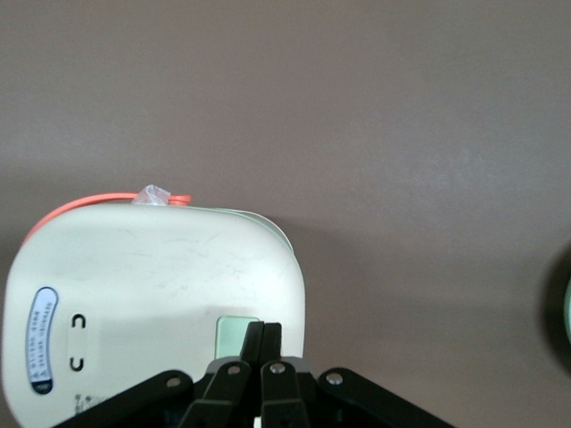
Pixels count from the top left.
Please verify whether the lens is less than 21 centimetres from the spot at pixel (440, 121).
No.
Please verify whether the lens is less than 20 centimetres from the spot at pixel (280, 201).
No.
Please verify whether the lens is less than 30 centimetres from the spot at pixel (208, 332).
Yes.
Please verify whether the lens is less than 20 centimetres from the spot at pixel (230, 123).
No.
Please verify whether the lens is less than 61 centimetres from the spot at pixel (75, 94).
Yes.
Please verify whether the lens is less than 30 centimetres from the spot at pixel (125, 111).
No.
